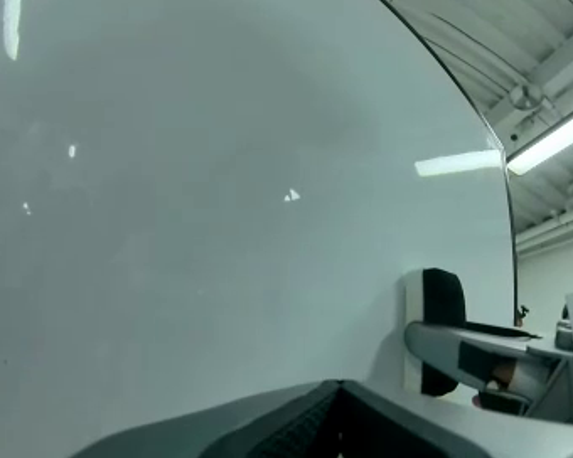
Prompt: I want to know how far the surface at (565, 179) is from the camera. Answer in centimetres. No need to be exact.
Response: 135 cm

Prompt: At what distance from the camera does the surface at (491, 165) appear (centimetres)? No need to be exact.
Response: 38 cm

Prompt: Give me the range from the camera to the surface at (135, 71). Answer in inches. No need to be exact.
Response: 5 in

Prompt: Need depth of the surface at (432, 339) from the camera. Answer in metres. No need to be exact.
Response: 0.15 m

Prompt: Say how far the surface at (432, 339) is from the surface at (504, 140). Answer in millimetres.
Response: 2085 mm

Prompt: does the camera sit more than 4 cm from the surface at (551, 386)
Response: Yes

